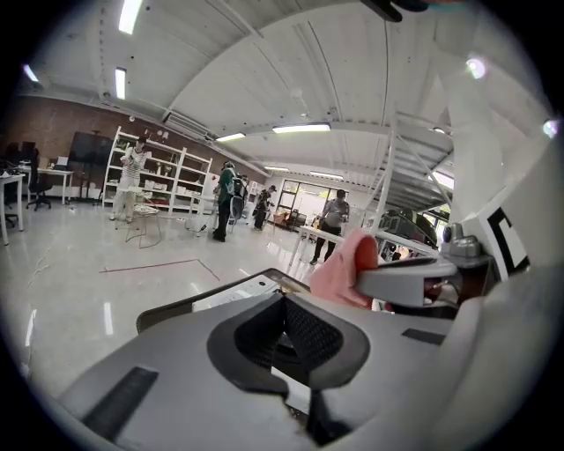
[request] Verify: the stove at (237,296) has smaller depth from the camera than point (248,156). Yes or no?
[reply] Yes.
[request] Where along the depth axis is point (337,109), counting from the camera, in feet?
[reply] Maybe 5.7 ft.
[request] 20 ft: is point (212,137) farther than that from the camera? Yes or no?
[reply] No.
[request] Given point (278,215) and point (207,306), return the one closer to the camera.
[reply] Point (207,306) is in front.
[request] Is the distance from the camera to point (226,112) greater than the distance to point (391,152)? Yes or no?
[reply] Yes.
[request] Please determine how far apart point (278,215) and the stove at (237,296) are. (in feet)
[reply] Approximately 17.1 ft.
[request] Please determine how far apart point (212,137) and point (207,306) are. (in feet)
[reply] Looks like 16.8 ft.
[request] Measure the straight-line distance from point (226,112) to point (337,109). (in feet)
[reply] Best guess: 8.1 ft.
